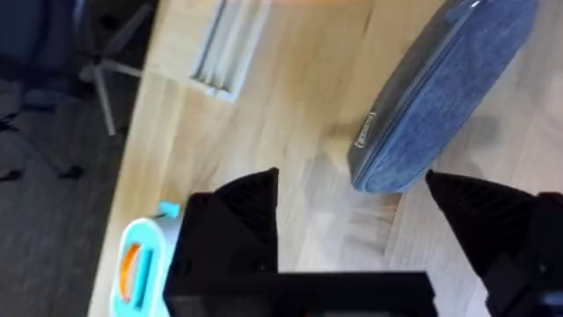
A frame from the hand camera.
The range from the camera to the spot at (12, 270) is 189.6 centimeters.
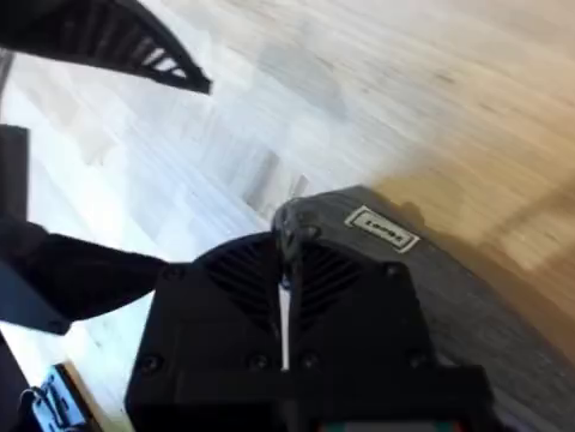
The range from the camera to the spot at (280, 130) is 33.0 centimeters.
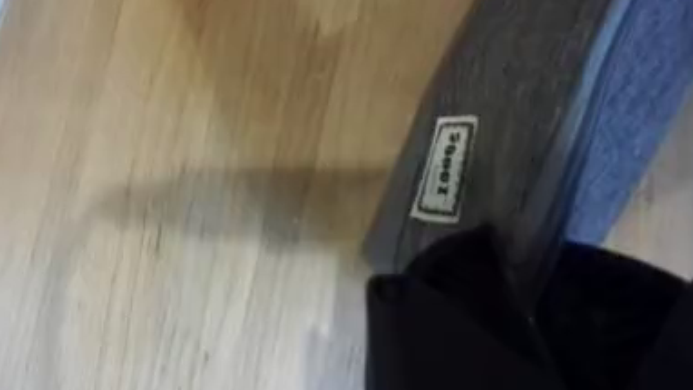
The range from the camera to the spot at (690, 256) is 26.8 centimeters.
